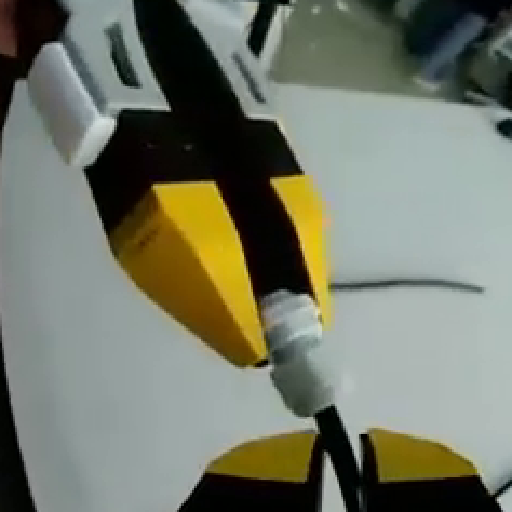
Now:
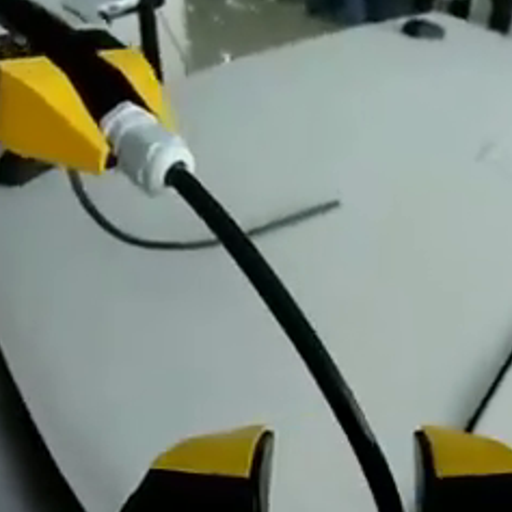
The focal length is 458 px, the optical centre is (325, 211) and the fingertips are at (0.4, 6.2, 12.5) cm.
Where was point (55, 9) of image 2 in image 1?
[226, 67]
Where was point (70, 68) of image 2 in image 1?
[237, 204]
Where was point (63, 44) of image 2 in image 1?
[232, 146]
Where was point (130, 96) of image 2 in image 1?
[302, 276]
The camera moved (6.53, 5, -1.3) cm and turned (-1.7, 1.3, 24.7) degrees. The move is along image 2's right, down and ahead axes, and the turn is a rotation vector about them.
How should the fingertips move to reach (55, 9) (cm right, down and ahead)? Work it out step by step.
In image 1: (226, 67)
Lens distortion: too large to triangulate
Estimated depth ~ 15.9 cm
Right of the camera ~ -11.7 cm
Down from the camera ~ -8.7 cm
From the fingertips = (right, down, depth) - fingertips = (-11.7, -8.7, 15.9) - (0.4, 6.2, 12.5) = (-12.1, -14.9, 3.4) cm
Would closing now pinch that exact spot? no
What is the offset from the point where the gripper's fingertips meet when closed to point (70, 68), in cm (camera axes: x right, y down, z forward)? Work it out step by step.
In image 1: (237, 204)
Lens distortion: too large to triangulate
Estimated depth ~ 14.5 cm
Right of the camera ~ -9.5 cm
Down from the camera ~ -5.3 cm
From the fingertips = (right, down, depth) - fingertips = (-9.5, -5.3, 14.5) - (0.4, 6.2, 12.5) = (-9.9, -11.5, 2.0) cm
Would closing now pinch that exact spot? no
